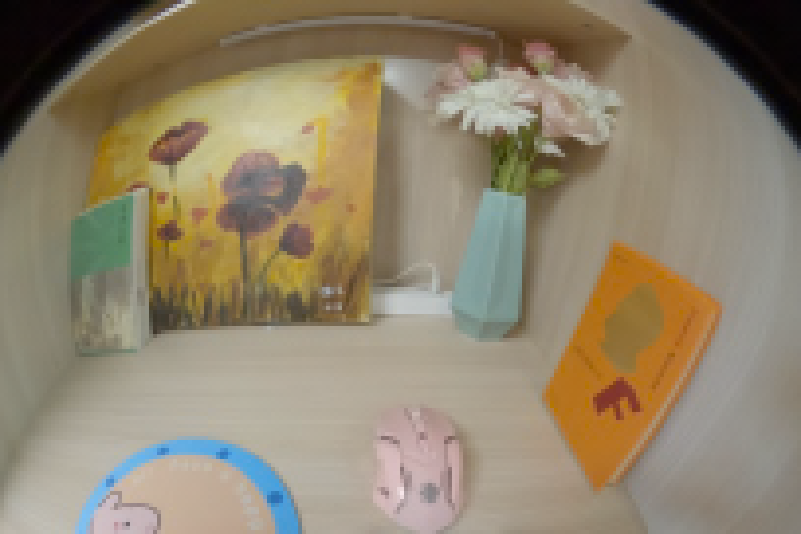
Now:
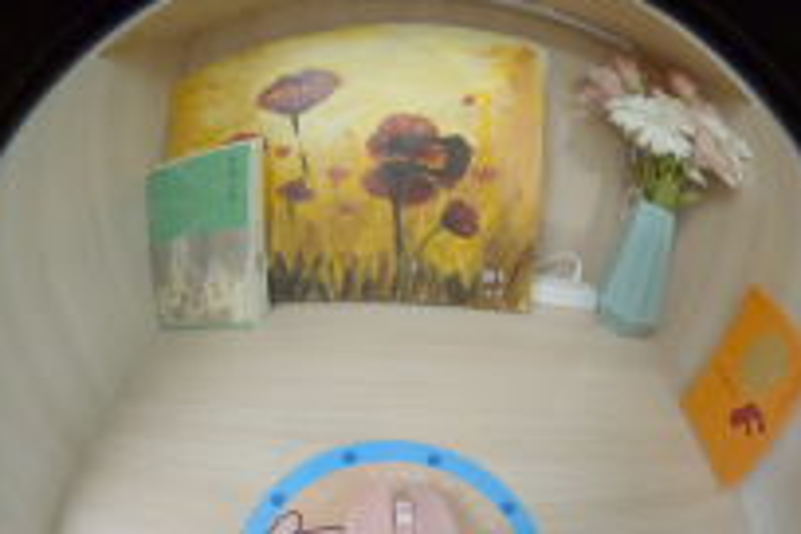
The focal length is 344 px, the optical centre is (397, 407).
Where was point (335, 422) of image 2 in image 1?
[163, 424]
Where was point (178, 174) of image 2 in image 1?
[89, 221]
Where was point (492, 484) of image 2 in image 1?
[268, 476]
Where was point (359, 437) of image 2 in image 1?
[175, 436]
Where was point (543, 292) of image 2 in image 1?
[395, 303]
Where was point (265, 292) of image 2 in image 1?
[147, 321]
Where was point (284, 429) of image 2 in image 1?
[128, 430]
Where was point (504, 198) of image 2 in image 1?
[336, 214]
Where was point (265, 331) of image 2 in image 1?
[144, 355]
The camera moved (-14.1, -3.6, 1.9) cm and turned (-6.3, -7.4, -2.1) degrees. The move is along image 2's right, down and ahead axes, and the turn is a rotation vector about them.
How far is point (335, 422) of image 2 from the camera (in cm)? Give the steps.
In image 1: (163, 424)
Lens distortion: too large to triangulate
Depth by eye: about 29.2 cm
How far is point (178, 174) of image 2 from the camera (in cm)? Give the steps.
In image 1: (89, 221)
Lens distortion: too large to triangulate
Depth by eye: about 28.1 cm
